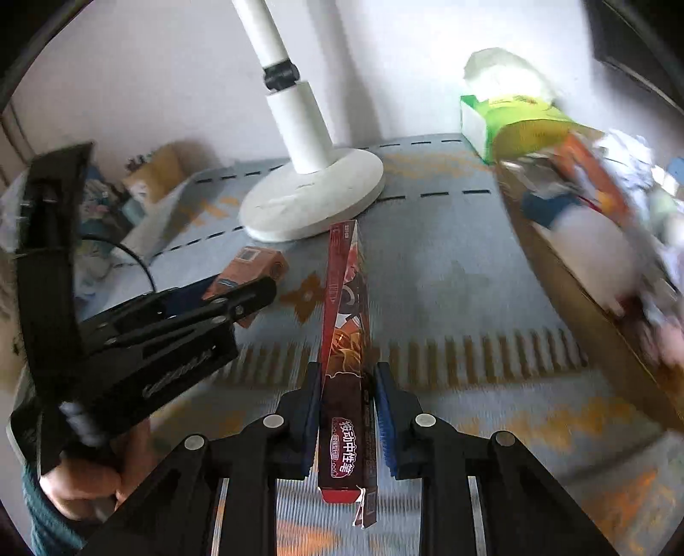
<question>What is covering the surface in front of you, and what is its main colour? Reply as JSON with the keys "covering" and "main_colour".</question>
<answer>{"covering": "patterned cloth", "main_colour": "grey-blue"}</answer>
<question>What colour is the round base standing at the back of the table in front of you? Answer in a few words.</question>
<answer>White or off-white</answer>
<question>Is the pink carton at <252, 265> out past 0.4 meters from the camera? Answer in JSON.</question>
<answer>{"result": false}</answer>
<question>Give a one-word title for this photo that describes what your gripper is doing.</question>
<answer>Grasping</answer>
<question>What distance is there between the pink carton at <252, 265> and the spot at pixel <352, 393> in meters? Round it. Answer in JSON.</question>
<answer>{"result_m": 0.11}</answer>
